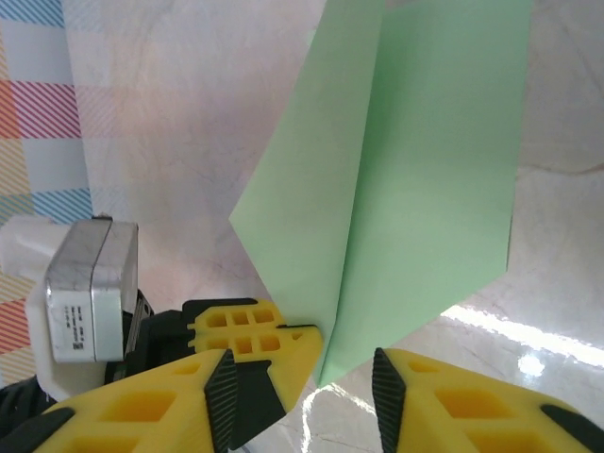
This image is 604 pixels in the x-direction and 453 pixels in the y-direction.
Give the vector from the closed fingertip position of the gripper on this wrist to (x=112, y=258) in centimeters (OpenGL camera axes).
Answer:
(-6.5, 2.5, -3.4)

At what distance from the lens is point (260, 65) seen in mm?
216

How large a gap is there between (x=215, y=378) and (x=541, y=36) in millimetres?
132

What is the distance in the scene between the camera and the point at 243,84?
0.230m

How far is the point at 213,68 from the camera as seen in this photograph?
254mm

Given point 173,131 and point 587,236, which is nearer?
point 587,236

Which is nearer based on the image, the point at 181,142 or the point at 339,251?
the point at 339,251

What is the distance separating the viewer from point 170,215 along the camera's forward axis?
359 millimetres

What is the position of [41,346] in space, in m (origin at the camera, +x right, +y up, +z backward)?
(-0.086, -0.040, -0.123)

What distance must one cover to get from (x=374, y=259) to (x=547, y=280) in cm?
7.1

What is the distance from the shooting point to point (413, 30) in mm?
141

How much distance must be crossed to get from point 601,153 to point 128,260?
15.5cm

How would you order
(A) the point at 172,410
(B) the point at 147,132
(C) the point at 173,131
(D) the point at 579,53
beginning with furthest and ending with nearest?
(B) the point at 147,132
(C) the point at 173,131
(D) the point at 579,53
(A) the point at 172,410

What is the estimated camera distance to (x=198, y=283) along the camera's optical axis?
335 millimetres

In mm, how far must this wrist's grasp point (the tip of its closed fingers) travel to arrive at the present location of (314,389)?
152

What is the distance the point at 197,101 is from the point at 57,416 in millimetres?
254

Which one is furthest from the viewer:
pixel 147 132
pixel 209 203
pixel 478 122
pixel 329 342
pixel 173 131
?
pixel 147 132

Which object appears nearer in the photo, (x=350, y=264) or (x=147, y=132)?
(x=350, y=264)

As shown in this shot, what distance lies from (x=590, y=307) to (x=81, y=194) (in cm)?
71.0

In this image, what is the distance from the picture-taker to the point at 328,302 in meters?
0.186

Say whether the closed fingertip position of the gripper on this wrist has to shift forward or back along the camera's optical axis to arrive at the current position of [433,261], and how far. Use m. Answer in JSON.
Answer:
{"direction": "forward", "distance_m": 0.059}

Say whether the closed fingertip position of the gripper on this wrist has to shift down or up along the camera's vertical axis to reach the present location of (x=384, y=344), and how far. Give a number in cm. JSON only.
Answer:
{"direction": "down", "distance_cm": 2.2}

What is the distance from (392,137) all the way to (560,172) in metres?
0.063

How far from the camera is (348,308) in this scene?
7.62 inches

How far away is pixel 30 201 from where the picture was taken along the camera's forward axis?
23.55 inches

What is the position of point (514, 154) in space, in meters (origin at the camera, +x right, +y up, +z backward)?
(0.072, 0.024, -0.122)

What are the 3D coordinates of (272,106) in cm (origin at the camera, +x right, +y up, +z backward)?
(-1.5, 7.0, -21.3)
